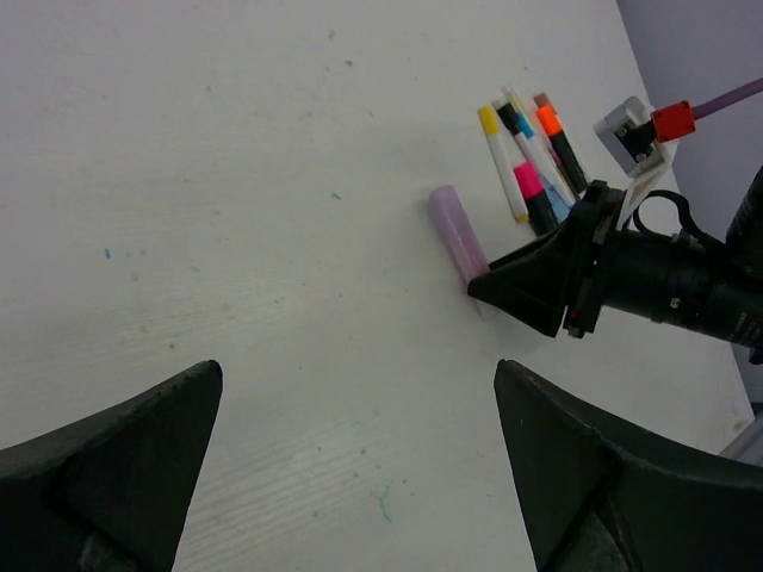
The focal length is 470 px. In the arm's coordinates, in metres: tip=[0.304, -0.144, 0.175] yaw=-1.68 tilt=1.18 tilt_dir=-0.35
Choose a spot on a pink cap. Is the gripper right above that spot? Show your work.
Pink cap: pixel (531, 187)
Going straight down, the gripper lands at: (236, 390)
Error right in the picture: about 0.266 m
Error up in the picture: about 0.206 m
Picture right, in the arm's axes = (cos(yaw), sin(yaw)) = (cos(-1.68), sin(-1.68)) = (-0.109, -0.994)
Picture up, in the arm's axes = (-sin(yaw), cos(yaw)) = (0.994, -0.109)
Move = error right * picture right + error up * picture up = 0.266 * (-0.109, -0.994) + 0.206 * (0.994, -0.109) = (0.176, -0.287) m
Target = tip + move = (0.304, -0.144) + (0.176, -0.287) = (0.480, -0.431) m
Distance to move = sqrt(0.176^2 + (-0.287)^2) = 0.337 m
Lined up (within 0.02 m)? 0.337 >= 0.02, so no
